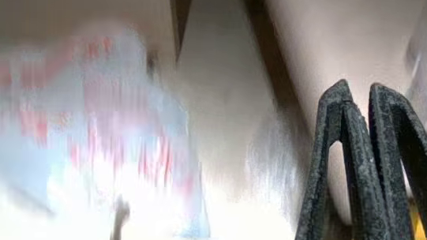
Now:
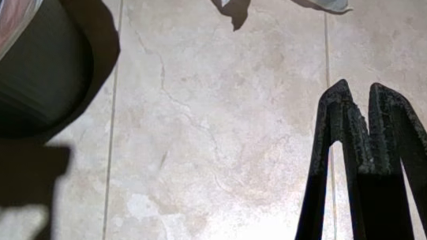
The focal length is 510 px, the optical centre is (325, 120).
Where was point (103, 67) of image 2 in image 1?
out of view
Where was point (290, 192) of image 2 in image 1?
out of view
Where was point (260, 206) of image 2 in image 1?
out of view
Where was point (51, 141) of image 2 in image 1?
out of view
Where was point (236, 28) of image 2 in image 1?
out of view
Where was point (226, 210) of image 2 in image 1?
out of view
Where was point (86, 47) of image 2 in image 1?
out of view
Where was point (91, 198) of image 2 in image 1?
out of view
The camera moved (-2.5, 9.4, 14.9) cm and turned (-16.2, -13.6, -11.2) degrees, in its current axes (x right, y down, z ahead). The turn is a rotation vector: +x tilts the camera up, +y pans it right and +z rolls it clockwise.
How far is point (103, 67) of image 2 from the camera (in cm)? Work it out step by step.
Same point in image 1: out of view, so can't triangulate
Depth by eye: about 73.0 cm
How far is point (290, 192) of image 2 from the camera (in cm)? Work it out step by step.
Same point in image 1: out of view, so can't triangulate
Depth by eye: about 68.5 cm
